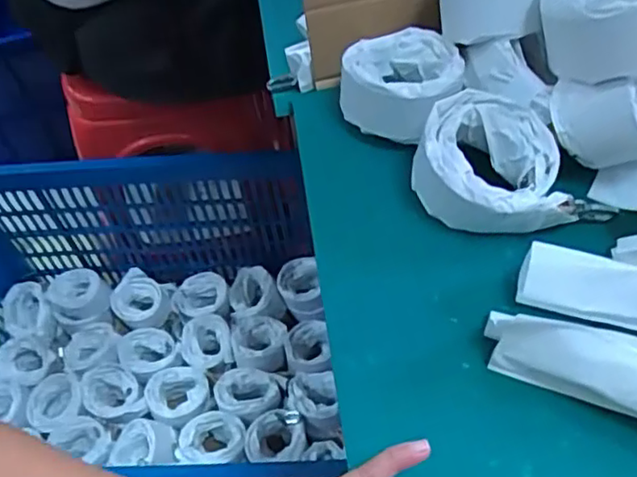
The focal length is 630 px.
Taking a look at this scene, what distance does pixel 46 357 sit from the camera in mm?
1121

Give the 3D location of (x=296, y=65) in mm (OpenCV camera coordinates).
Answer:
(-20, -154, 563)

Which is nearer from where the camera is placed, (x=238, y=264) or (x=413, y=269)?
(x=413, y=269)

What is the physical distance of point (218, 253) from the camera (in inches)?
47.06

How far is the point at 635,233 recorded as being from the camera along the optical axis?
430mm

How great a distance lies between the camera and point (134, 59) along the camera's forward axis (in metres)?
0.855

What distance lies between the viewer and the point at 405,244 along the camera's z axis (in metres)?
0.466

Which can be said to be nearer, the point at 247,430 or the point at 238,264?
the point at 247,430

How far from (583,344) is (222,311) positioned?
2.850 feet

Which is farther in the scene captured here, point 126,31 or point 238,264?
point 238,264

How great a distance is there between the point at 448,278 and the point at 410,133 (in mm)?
119

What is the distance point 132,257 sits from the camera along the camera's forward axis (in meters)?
1.184

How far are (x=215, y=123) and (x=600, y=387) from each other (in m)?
0.763

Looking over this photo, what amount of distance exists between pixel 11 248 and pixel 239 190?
0.467m

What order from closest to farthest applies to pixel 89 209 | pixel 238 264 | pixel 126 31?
pixel 126 31 → pixel 89 209 → pixel 238 264

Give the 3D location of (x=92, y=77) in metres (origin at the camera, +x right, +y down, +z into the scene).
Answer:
(-0.341, -0.243, 0.952)

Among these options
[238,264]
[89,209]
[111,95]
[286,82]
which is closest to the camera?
[286,82]

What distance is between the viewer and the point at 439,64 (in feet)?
1.636

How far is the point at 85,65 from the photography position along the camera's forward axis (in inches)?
37.09

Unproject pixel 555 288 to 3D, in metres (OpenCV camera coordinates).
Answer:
(0.151, 0.032, 0.400)

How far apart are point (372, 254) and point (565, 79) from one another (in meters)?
0.183

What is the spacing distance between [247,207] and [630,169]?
675mm

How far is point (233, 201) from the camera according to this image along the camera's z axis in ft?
3.395
